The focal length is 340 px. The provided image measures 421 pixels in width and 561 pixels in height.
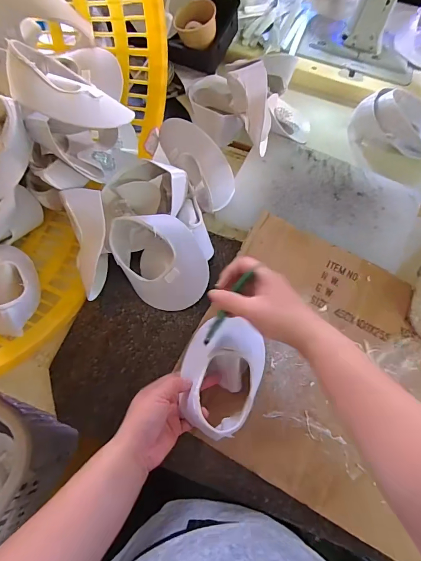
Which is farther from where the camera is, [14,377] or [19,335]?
[14,377]

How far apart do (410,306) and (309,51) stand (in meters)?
0.553

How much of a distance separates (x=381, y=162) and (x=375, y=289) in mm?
310

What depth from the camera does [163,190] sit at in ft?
1.719

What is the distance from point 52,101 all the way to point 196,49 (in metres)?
0.328

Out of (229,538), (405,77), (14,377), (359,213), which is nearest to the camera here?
(229,538)

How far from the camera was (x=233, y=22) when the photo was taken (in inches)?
24.52

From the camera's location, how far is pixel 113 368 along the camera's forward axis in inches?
18.95

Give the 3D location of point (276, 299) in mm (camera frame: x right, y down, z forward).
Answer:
(69, 19, 352)

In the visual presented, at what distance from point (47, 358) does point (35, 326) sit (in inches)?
2.65

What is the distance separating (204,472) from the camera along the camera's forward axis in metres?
0.442

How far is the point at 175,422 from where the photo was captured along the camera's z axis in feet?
1.396

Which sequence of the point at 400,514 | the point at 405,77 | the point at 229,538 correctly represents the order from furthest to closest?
the point at 405,77 > the point at 229,538 > the point at 400,514

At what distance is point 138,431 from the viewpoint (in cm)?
36.3

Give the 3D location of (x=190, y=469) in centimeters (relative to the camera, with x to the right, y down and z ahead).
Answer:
(-2.6, 24.8, 44.4)

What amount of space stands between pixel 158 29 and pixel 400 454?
0.629m

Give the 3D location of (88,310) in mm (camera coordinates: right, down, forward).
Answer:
(-183, 45, 510)

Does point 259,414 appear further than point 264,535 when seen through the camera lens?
Yes

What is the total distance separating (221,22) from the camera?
0.609 metres

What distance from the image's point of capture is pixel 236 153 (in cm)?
62.1

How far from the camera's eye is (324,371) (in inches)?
12.90

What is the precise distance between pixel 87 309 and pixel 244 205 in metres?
0.301

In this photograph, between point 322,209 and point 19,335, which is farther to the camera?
point 322,209
